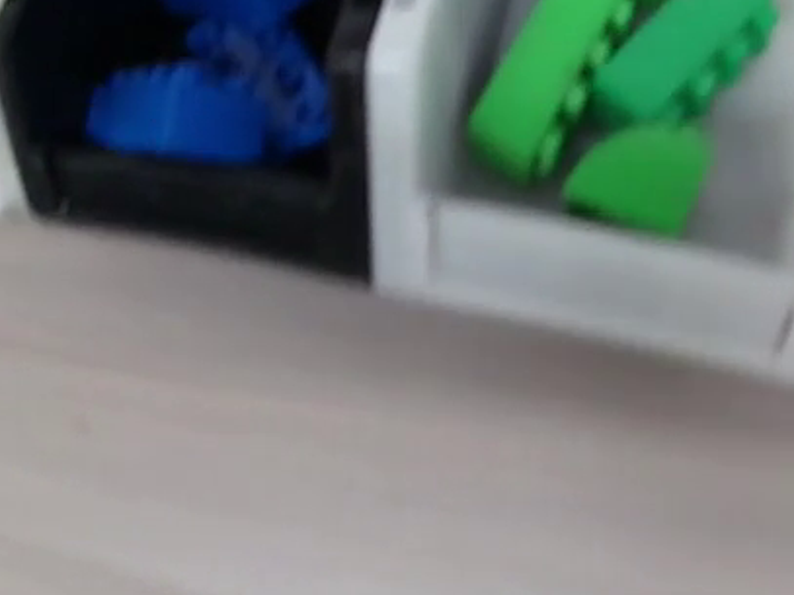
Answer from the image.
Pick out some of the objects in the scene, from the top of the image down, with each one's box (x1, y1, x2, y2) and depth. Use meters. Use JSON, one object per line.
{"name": "blue toy block", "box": [187, 21, 332, 156], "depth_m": 0.234}
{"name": "blue toy block", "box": [86, 60, 267, 164], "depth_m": 0.209}
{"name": "green toy block", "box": [564, 125, 712, 238], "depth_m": 0.197}

